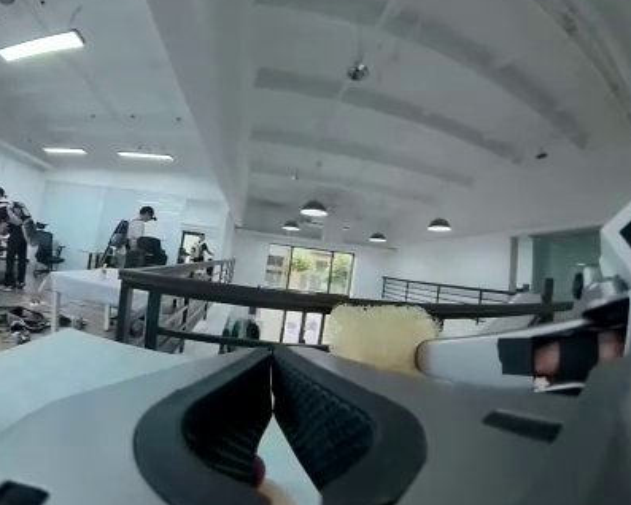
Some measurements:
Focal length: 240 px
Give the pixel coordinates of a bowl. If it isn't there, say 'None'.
None
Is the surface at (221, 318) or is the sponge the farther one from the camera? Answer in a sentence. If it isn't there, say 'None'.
As for the surface at (221, 318) and the sponge, the farther away is the surface at (221, 318).
